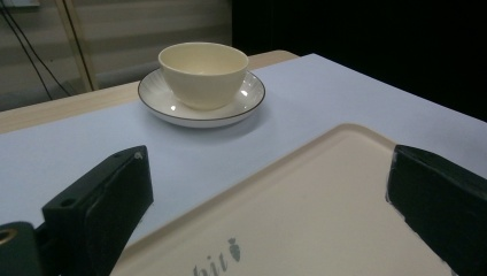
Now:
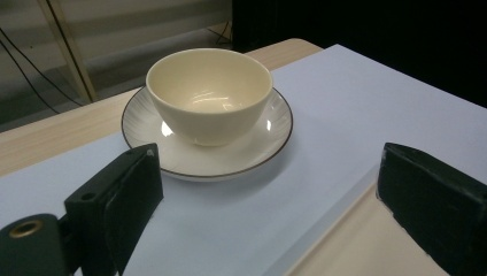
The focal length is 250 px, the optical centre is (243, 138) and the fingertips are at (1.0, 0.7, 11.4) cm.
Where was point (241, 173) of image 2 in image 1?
[223, 118]
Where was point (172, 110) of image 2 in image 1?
[177, 74]
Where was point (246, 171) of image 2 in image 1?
[228, 119]
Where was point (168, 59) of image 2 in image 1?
[174, 46]
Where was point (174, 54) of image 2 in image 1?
[179, 44]
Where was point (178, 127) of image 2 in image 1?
[180, 90]
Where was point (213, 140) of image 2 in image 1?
[204, 101]
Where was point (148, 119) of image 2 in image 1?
[157, 92]
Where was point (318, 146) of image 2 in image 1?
[286, 115]
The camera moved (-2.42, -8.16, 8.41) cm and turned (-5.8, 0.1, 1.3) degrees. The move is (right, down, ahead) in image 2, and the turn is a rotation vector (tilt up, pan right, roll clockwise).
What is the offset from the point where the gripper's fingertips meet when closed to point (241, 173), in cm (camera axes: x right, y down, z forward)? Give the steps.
Same point in image 1: (223, 118)
Lens distortion: small
With the camera's turn undone = (223, 118) rotated by (5.8, -0.1, -1.3) degrees = (222, 93)
Shift in y = 93 - 173 = -80 px
Pixels from centre = 93 - 138 = -45 px
Depth = (focal length * move down - pixels from centre * move ahead) / shift = (250 * (-8.16) - (-45) * 8.41) / (-80) = (-2040 - (-378.45)) / (-80) = -1661.55 / (-80) = 20.8 cm
Right of the camera = (x - centre x) * depth / focal length = (241 - 243) * 20.8 / 250 = -0.2 cm
Down from the camera = (y - centre y) * depth / focal length = (173 - 138) * 20.8 / 250 = 2.9 cm
From the fingertips = (right, down, depth) - fingertips = (-0.2, 2.9, 20.8) - (1.0, 0.7, 11.4) = (-1.2, 2.2, 9.4) cm
Would the fingertips close on that exact spot? no
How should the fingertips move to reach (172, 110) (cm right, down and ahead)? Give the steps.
Same point in image 1: (177, 74)
Lens distortion: small
With the camera's turn undone = (177, 74) rotated by (5.8, -0.1, -1.3) degrees = (173, 48)
Shift in y = 48 - 110 = -62 px
Pixels from centre = 48 - 138 = -90 px
Depth = (focal length * move down - pixels from centre * move ahead) / shift = (250 * (-8.16) - (-90) * 8.41) / (-62) = (-2040 - (-756.9)) / (-62) = -1283.1 / (-62) = 20.7 cm
Right of the camera = (x - centre x) * depth / focal length = (172 - 243) * 20.7 / 250 = -5.9 cm
Down from the camera = (y - centre y) * depth / focal length = (110 - 138) * 20.7 / 250 = -2.3 cm
From the fingertips = (right, down, depth) - fingertips = (-5.9, -2.3, 20.7) - (1.0, 0.7, 11.4) = (-6.9, -3.0, 9.3) cm
Would the fingertips close on that exact spot? no
